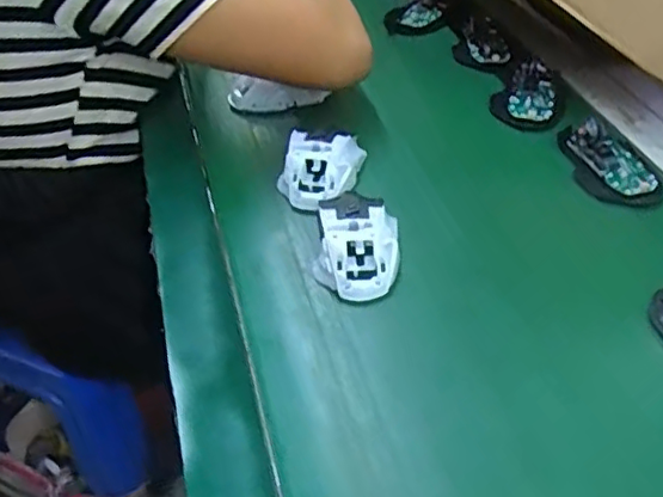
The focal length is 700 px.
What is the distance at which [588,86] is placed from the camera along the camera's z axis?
739 mm

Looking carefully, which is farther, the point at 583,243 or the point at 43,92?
the point at 43,92

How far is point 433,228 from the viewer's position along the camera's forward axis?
57.1 cm

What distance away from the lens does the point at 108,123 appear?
70.7 centimetres

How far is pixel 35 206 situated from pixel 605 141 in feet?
1.904

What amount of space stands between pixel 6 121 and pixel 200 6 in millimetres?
210

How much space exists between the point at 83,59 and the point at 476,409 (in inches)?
18.31

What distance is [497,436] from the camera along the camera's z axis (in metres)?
0.443

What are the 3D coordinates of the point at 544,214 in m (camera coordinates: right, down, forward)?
(0.181, -0.029, 0.590)

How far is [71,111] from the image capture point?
67.3 centimetres

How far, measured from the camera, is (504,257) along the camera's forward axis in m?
0.552

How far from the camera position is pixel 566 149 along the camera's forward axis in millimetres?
654

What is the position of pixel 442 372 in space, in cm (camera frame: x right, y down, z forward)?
(7.6, 8.5, 47.8)

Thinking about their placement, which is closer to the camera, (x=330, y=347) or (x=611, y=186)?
(x=330, y=347)

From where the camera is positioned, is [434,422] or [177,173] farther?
[177,173]

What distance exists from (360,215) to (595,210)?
8.35 inches

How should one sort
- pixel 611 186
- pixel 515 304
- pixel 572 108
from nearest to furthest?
pixel 515 304 < pixel 611 186 < pixel 572 108

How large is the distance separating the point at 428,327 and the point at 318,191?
17.0 centimetres

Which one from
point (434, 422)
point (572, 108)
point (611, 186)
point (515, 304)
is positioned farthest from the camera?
point (572, 108)

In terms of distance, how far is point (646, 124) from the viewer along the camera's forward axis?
68.1 centimetres

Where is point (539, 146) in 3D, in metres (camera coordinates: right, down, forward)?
(0.199, -0.098, 0.667)

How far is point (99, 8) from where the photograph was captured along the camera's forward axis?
0.603 meters

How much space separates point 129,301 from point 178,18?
375 millimetres
